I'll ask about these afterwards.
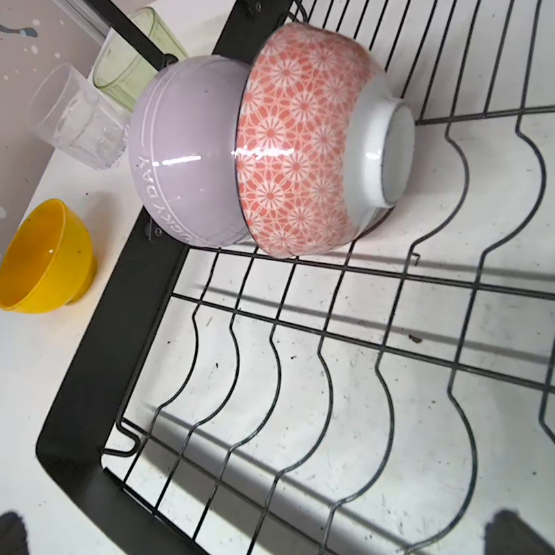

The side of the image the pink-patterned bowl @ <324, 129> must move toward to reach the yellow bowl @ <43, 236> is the left.
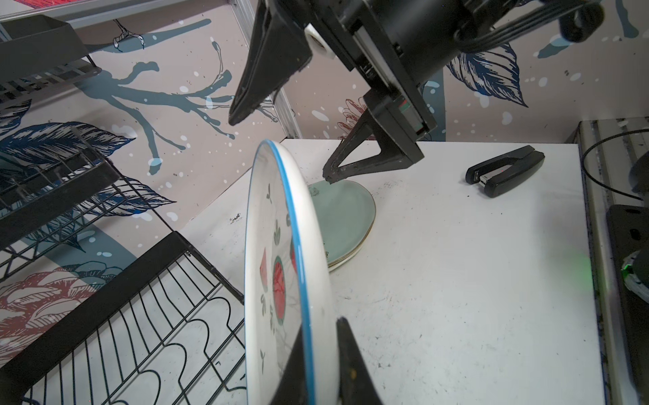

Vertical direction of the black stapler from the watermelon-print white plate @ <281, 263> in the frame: up
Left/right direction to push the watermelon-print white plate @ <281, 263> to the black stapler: right.
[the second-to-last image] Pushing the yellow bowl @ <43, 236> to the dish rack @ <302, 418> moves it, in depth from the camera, closer
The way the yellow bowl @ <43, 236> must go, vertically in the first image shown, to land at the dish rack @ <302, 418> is down.
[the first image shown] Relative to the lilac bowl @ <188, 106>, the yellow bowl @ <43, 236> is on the left in the image.
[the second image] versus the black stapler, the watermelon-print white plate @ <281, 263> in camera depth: closer
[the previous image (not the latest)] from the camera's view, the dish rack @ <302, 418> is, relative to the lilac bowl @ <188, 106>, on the right.
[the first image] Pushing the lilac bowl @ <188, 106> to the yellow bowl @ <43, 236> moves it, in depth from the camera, farther
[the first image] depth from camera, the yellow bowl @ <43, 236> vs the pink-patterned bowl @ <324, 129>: farther
